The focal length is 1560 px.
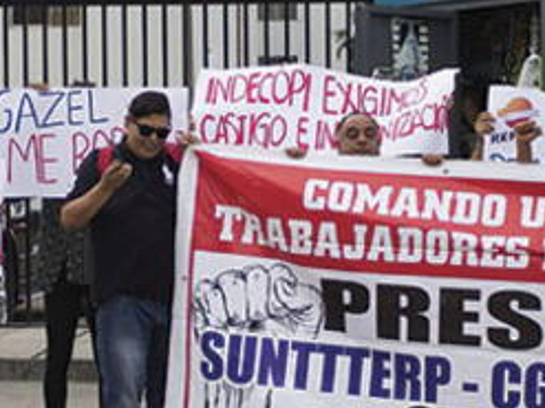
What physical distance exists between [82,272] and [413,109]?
2.39 metres

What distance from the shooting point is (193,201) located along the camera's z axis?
24.3 feet

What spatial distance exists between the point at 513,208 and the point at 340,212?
0.78 meters

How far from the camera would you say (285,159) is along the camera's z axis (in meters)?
7.39

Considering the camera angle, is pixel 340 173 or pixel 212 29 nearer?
pixel 340 173

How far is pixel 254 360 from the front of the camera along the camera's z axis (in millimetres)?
7214

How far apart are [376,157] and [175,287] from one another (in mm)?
1134

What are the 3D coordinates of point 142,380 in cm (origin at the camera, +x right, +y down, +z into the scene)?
(-62, 84, 746)

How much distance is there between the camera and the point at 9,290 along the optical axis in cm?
1300

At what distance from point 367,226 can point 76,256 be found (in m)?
1.76

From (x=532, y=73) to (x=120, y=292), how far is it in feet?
18.0

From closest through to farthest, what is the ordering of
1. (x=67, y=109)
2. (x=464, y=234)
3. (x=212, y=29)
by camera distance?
1. (x=464, y=234)
2. (x=67, y=109)
3. (x=212, y=29)

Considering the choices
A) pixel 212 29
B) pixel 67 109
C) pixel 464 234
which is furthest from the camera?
pixel 212 29

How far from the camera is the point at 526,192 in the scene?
23.3 ft

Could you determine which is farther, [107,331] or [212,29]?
[212,29]

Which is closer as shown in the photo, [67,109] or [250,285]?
[250,285]

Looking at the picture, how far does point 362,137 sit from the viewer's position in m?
7.81

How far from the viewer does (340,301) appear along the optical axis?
7189 millimetres

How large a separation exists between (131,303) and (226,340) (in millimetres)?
488

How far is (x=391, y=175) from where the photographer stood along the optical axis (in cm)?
725

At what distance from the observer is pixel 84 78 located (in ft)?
38.2

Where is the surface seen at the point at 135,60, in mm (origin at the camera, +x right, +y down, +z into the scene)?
(-1784, -1870, 20215)

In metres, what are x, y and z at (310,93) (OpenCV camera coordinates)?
(0.23, -0.68, 9.54)
